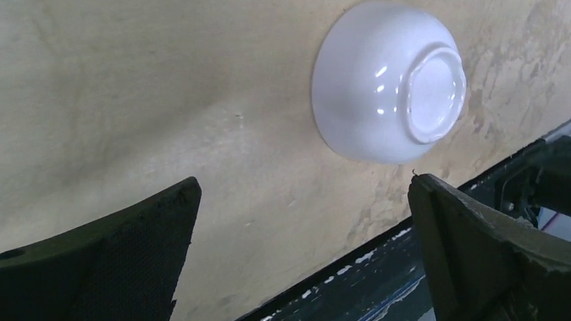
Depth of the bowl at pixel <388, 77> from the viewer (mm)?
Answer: 198 mm
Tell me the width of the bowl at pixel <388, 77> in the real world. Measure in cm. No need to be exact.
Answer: 10 cm
